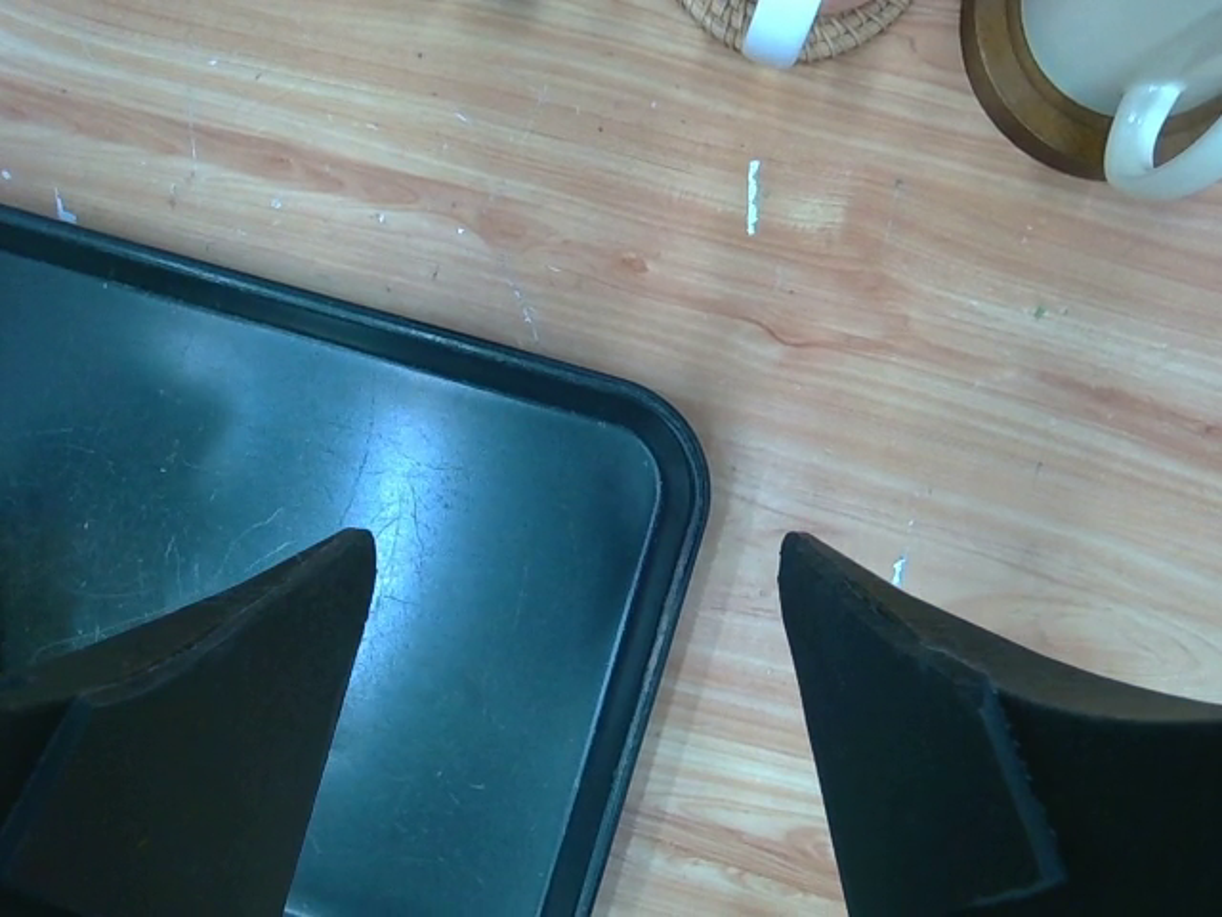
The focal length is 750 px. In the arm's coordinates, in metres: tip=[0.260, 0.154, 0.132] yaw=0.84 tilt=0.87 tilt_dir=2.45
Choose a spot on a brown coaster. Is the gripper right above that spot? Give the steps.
Brown coaster: pixel (837, 33)
Going straight down, the gripper lands at: (601, 507)
Error right in the picture: about 0.081 m
Error up in the picture: about 0.164 m
Picture right, in the arm's axes = (cos(yaw), sin(yaw)) = (cos(0.84), sin(0.84)) = (0.667, 0.745)
Picture up, in the arm's axes = (-sin(yaw), cos(yaw)) = (-0.745, 0.667)
Move = error right * picture right + error up * picture up = 0.081 * (0.667, 0.745) + 0.164 * (-0.745, 0.667) = (-0.068, 0.170) m
New position = tip + move = (0.260, 0.154) + (-0.068, 0.170) = (0.192, 0.324) m
Distance to move = sqrt((-0.068)^2 + 0.170^2) = 0.183 m
Lined up (within 0.02 m)? 0.183 >= 0.02, so no
